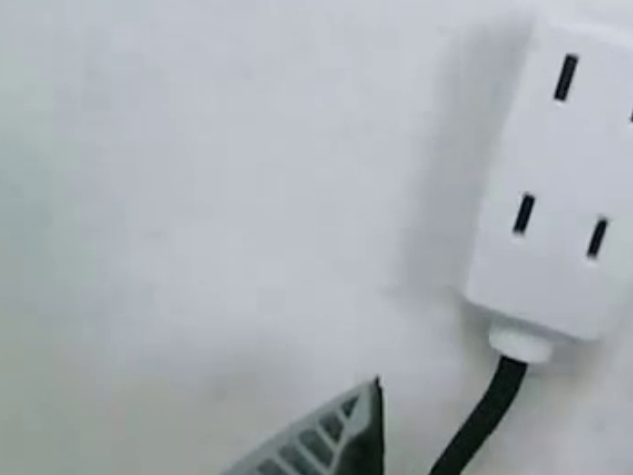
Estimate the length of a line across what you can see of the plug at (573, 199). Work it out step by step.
Physical span: about 5.5 cm
Opposite edges: (524, 359), (623, 39)
Span in pixels = sqrt((623 - 524)^2 + (359 - 39)^2) = 335 px
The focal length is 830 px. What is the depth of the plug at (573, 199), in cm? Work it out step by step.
Depth = focal length * physical span / span in pixels = 830 * 5.5 / 335 = 13.6 cm
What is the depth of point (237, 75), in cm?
14.0
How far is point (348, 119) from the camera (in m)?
0.140
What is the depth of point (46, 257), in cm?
15.5
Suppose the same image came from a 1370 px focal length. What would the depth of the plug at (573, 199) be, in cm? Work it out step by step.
Depth = focal length * physical span / span in pixels = 1370 * 5.5 / 335 = 22.5 cm
